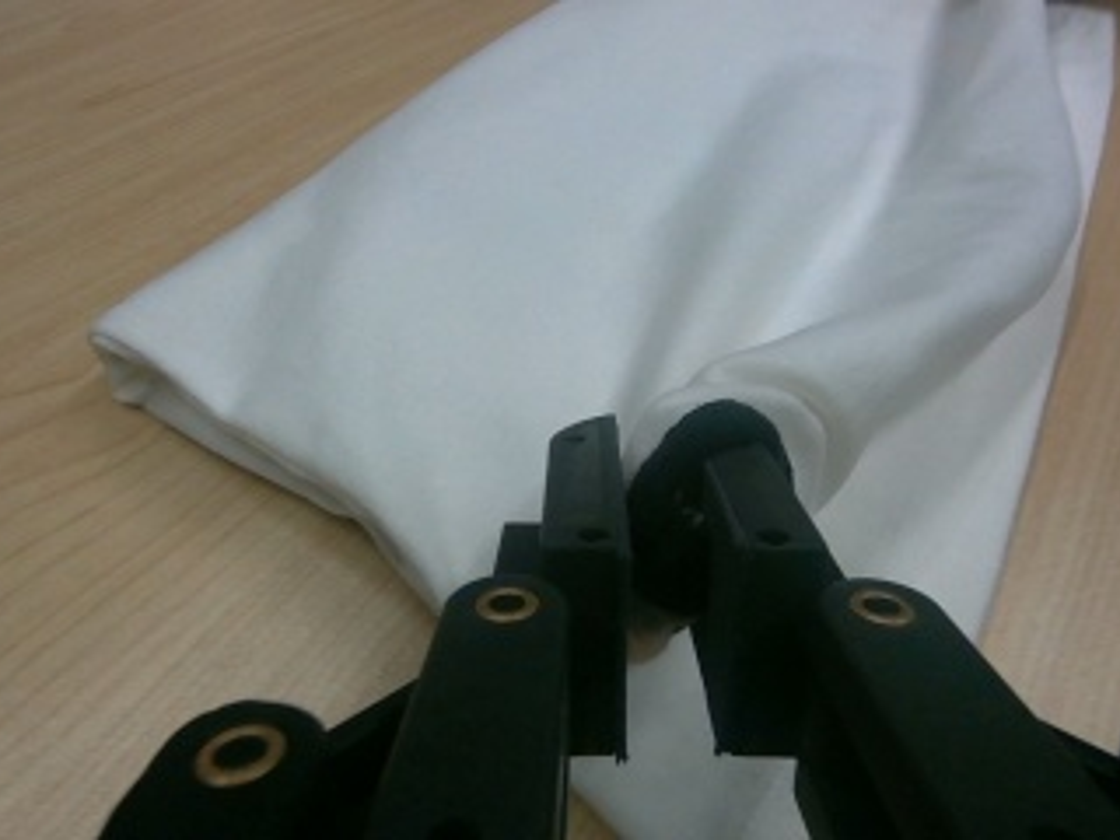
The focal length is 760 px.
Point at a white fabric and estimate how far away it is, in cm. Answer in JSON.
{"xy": [715, 201], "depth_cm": 19.5}
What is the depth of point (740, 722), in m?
0.076
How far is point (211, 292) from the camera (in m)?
0.171
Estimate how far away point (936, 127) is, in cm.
21.7
